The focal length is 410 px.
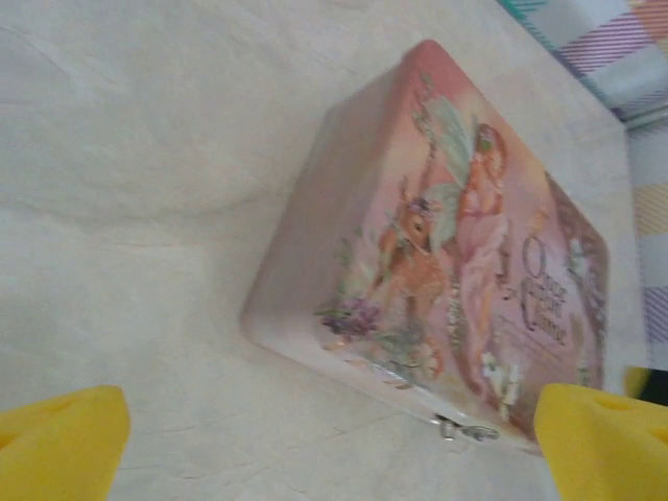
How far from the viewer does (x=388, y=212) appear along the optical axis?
179 mm

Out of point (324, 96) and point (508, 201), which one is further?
point (324, 96)

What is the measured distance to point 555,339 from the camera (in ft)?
0.85

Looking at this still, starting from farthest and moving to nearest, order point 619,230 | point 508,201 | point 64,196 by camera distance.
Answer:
1. point 619,230
2. point 508,201
3. point 64,196

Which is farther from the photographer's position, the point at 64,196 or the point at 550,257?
the point at 550,257

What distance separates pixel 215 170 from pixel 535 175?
0.21m

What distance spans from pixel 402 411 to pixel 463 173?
0.17 metres

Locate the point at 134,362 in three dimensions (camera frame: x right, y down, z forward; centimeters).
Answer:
(-9.0, 5.1, 18.9)

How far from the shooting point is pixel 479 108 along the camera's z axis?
0.24 meters

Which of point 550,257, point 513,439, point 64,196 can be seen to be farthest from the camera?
point 550,257

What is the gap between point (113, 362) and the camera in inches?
7.23

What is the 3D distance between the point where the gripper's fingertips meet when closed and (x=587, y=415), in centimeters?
5.1

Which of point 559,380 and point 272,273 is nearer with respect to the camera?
point 272,273

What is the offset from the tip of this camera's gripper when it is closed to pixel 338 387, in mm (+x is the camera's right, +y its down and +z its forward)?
(6, 50, 163)

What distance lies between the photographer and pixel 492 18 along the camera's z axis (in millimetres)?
453

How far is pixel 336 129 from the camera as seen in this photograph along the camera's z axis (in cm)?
25.1

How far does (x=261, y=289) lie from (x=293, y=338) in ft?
0.17

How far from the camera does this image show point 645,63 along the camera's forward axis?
60.1 cm

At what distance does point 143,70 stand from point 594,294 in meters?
0.33

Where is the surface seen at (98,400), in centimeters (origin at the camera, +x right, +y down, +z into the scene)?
(-4.7, 3.0, 8.3)

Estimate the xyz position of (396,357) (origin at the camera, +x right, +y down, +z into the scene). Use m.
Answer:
(0.028, 0.044, 0.169)

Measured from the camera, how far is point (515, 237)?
0.802 ft

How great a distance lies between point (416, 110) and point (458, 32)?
265 mm

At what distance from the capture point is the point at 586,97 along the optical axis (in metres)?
0.59

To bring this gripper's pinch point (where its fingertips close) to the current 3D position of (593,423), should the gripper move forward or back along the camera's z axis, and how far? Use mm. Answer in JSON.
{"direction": "back", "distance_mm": 18}

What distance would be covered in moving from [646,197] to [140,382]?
821mm

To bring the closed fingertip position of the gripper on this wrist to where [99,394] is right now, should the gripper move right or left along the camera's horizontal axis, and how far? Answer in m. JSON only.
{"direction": "left", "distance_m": 0.048}
